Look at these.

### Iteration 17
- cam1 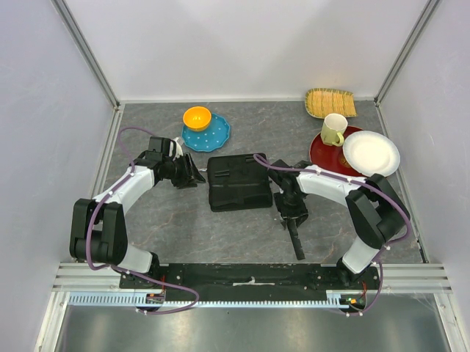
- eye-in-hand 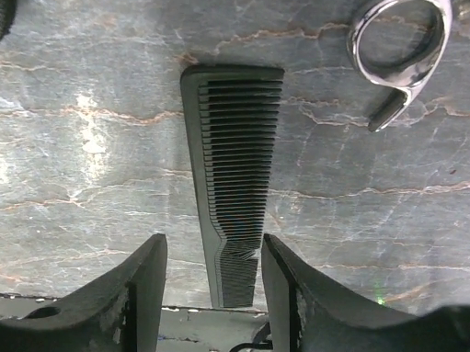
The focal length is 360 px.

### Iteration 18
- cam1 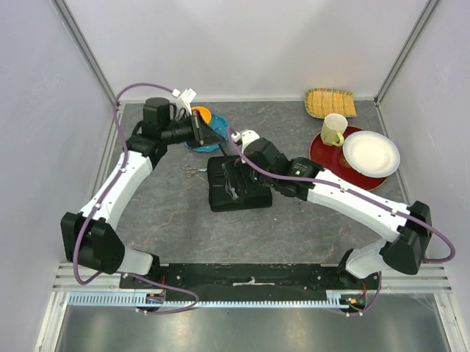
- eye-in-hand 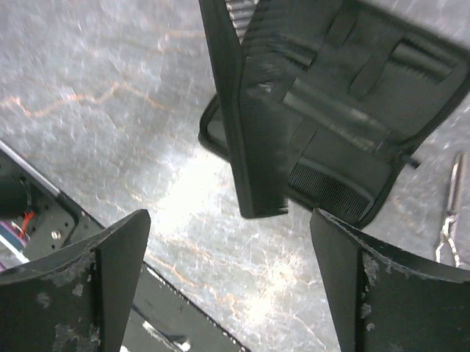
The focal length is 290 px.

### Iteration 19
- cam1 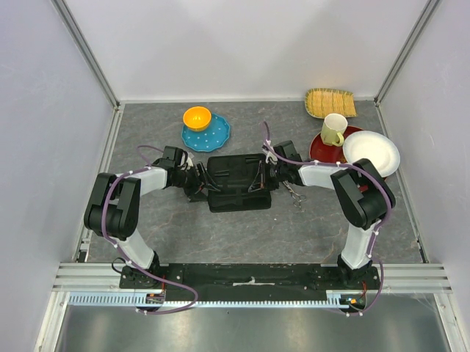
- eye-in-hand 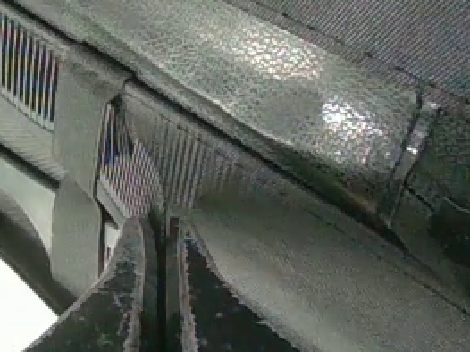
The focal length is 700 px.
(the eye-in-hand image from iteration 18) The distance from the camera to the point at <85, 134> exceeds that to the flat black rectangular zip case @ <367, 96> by 9.8 centimetres.
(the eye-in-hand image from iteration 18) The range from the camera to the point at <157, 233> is 37.9 centimetres.
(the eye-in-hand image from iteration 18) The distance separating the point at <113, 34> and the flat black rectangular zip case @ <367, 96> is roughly 32.7 centimetres.
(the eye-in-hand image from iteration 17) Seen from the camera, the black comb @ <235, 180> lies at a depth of 13.5 centimetres.
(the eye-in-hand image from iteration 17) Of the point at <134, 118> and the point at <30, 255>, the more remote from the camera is the point at <30, 255>.
